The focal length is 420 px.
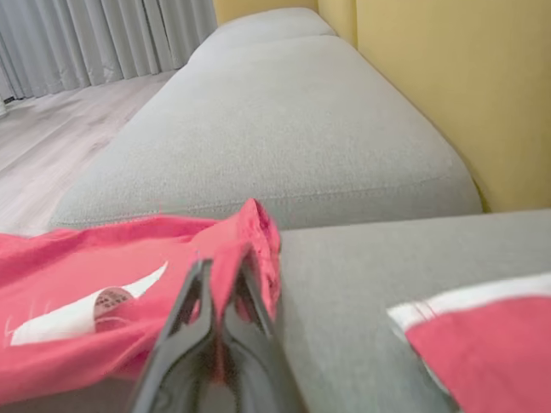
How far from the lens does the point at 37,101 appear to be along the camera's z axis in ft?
10.576

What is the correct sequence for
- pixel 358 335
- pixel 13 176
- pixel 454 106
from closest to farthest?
pixel 358 335, pixel 454 106, pixel 13 176

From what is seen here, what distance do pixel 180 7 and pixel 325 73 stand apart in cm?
281.1

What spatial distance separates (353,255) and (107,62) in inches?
142.01

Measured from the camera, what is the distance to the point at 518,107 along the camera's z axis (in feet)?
1.511

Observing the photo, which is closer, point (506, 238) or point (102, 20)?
point (506, 238)

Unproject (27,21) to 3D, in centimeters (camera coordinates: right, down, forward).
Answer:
(-197.7, -149.1, 321.5)

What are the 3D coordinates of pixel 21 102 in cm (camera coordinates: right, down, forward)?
(-207.7, -86.4, 325.9)

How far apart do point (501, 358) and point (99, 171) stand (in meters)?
0.551

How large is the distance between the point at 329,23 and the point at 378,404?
72.96 inches

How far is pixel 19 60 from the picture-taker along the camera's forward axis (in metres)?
3.337

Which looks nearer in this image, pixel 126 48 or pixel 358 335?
pixel 358 335

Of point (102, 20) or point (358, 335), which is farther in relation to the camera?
point (102, 20)

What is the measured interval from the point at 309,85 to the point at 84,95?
2.829m

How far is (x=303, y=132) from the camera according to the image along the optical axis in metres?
0.578

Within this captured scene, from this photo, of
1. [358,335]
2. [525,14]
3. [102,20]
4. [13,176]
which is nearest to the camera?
[358,335]

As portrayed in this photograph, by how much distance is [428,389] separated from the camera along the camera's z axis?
192 millimetres

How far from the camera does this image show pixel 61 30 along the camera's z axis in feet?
10.708

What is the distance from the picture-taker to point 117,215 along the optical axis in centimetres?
49.5

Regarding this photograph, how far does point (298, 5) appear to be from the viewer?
2451 millimetres

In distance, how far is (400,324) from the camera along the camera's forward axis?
19.2 centimetres

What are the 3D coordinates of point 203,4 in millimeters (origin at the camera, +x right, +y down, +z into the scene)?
(-546, -1522, 3244)

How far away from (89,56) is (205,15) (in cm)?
100.6
